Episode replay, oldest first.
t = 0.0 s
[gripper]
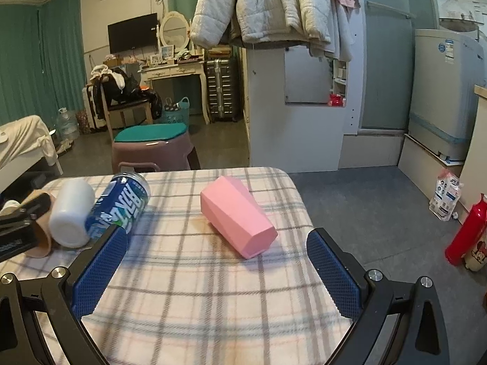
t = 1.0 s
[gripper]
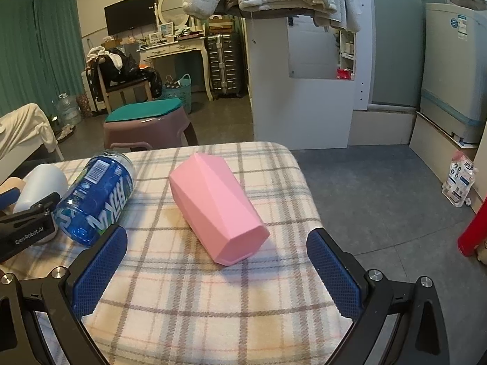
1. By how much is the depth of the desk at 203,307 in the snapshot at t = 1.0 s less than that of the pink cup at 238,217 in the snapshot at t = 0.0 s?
0.091 m
